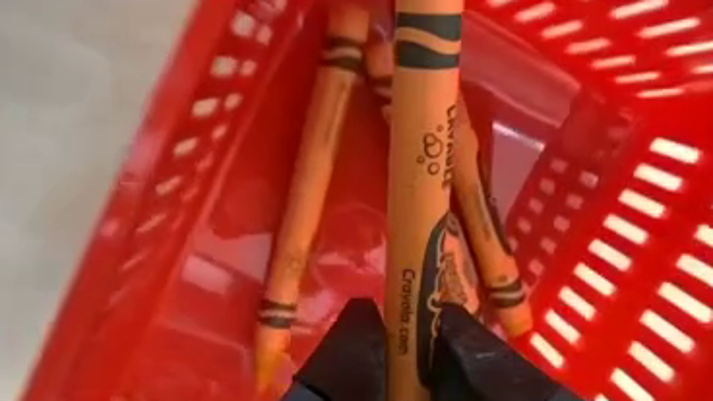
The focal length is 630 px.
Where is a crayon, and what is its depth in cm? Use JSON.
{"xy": [349, 16], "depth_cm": 13.2}
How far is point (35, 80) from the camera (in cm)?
13.4
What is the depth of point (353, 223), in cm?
15.0
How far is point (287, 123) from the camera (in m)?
0.142
